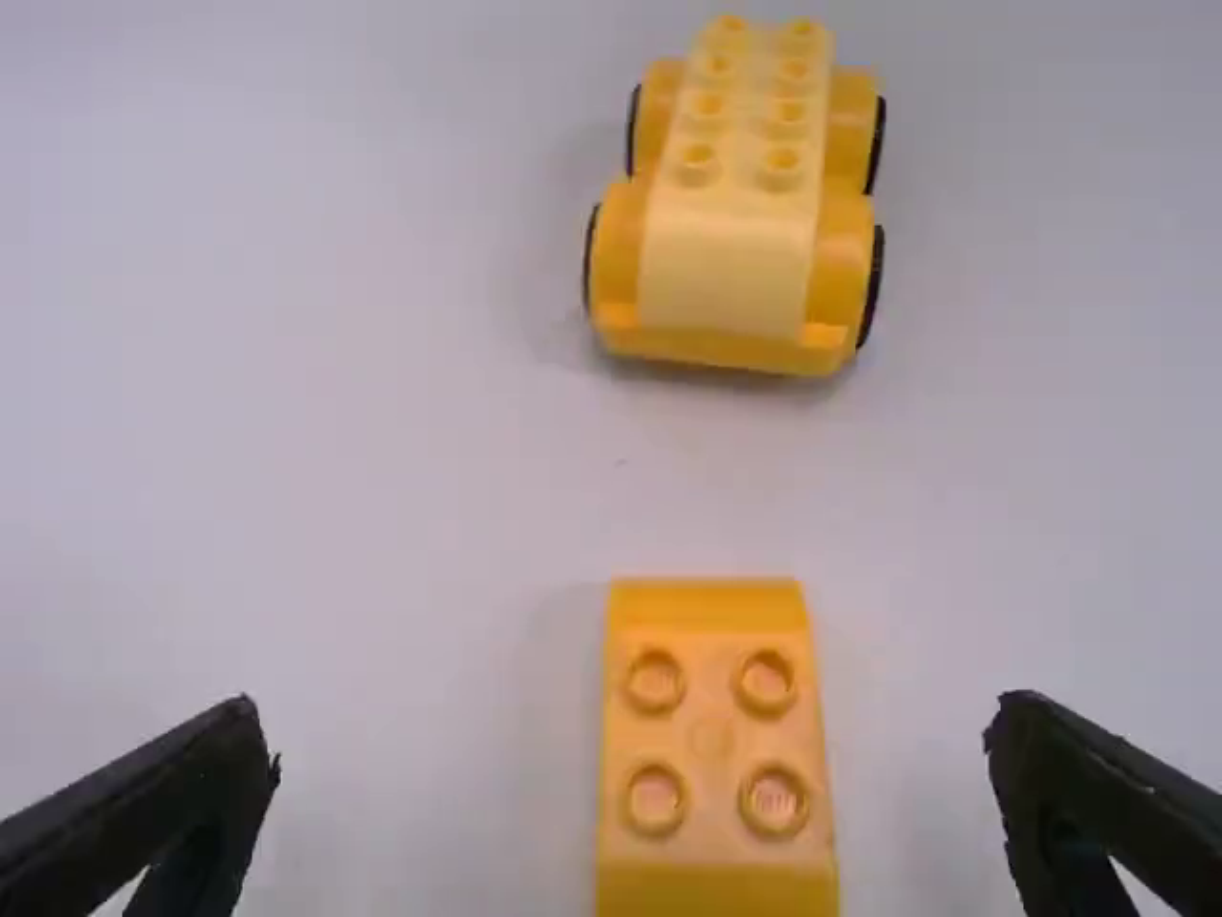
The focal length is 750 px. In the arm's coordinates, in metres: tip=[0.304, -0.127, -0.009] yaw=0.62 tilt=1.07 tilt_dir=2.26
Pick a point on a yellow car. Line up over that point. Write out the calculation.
Yellow car: at (736, 237)
Going straight down, the gripper lands at: (637, 750)
Error right in the image ≈ 0.021 m
Error up in the image ≈ 0.087 m
Image right, in the arm's axes = (cos(yaw), sin(yaw)) = (cos(0.62), sin(0.62)) = (0.814, 0.581)
Image up, in the arm's axes = (-sin(yaw), cos(yaw)) = (-0.581, 0.814)
Move = error right · image right + error up · image up = 0.021 · (0.814, 0.581) + 0.087 · (-0.581, 0.814) = (-0.033, 0.083) m
Goal = tip + move = (0.304, -0.127) + (-0.033, 0.083) = (0.271, -0.044) m
Length of the move = √((-0.033)² + 0.083²) = 0.089 m
Lined up before moving (within 0.02 m)? 0.089 ≥ 0.02, so no
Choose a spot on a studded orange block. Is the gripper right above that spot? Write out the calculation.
Studded orange block: at (711, 734)
Going straight down, the gripper lands at: (637, 750)
Error right in the image ≈ 0.010 m
Error up in the image ≈ 0.002 m
Image right, in the arm's axes = (cos(yaw), sin(yaw)) = (cos(0.62), sin(0.62)) = (0.814, 0.581)
Image up, in the arm's axes = (-sin(yaw), cos(yaw)) = (-0.581, 0.814)
Move = error right · image right + error up · image up = 0.010 · (0.814, 0.581) + 0.002 · (-0.581, 0.814) = (0.007, 0.007) m
Goal = tip + move = (0.304, -0.127) + (0.007, 0.007) = (0.311, -0.120) m
Length of the move = √(0.007² + 0.007²) = 0.010 m
Lined up (within 0.02 m)? 0.010 < 0.02, so yes
